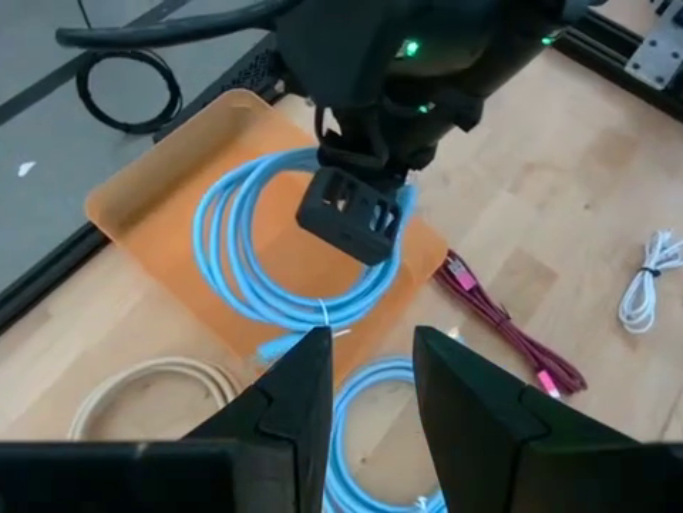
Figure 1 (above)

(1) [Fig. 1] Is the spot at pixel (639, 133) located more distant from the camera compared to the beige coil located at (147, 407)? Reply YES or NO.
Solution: YES
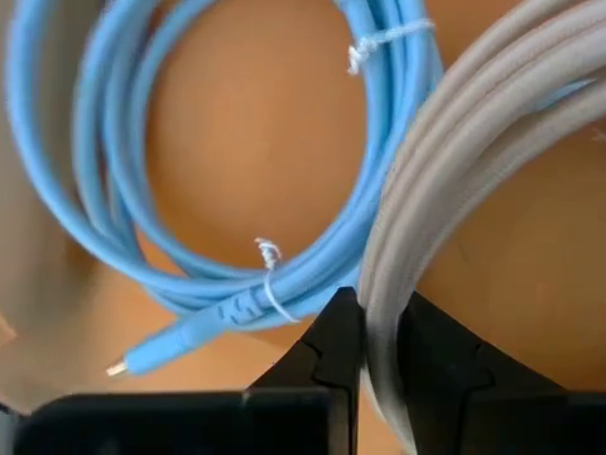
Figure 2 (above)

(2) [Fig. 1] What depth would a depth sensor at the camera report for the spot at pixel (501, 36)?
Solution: about 7.7 inches
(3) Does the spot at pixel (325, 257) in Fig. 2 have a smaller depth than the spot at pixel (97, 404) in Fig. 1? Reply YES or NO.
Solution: YES
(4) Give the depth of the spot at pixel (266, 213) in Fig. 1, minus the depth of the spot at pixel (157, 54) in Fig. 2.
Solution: 12.4 inches
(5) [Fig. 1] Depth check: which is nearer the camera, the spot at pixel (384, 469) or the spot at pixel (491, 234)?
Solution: the spot at pixel (384, 469)
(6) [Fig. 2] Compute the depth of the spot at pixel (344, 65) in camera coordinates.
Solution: about 5.0 inches
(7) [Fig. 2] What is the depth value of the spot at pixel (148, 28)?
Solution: about 5.6 inches
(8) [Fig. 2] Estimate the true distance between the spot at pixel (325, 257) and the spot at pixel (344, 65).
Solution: about 2.4 inches
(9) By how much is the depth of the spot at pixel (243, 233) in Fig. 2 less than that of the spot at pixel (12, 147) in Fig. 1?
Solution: 50.7 inches
